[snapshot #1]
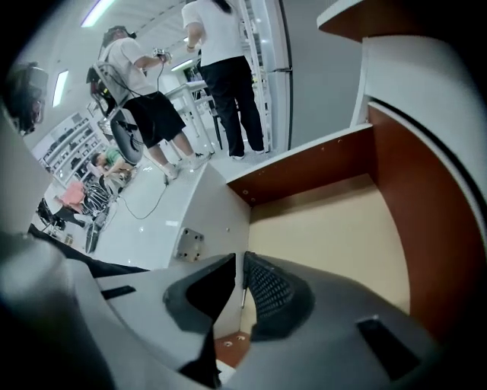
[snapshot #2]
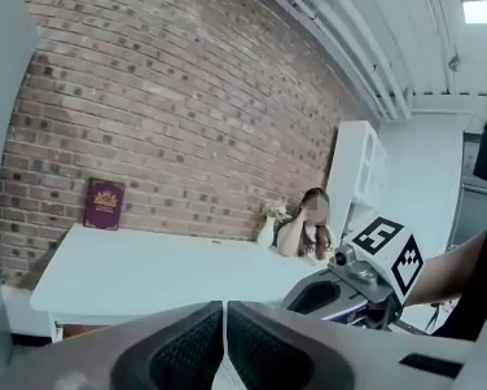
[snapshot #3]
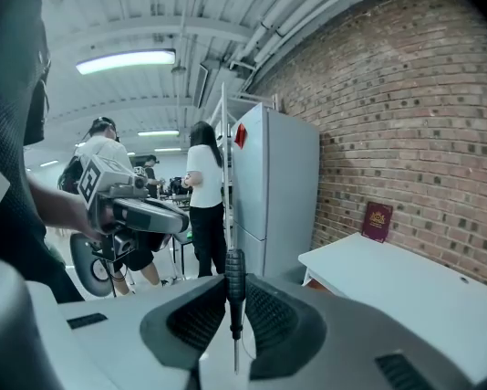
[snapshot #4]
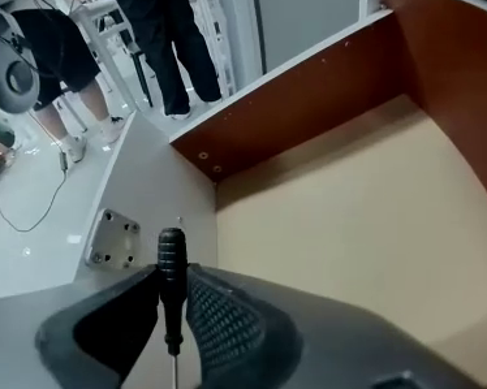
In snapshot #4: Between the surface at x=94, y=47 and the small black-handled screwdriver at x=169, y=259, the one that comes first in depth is the small black-handled screwdriver at x=169, y=259.
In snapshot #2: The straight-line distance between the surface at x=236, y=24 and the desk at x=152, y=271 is 140 cm.
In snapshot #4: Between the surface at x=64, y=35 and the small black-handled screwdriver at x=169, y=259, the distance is 116 cm.
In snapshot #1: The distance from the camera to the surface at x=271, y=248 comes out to 21 cm.
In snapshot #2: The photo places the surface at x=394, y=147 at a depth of 237 cm.
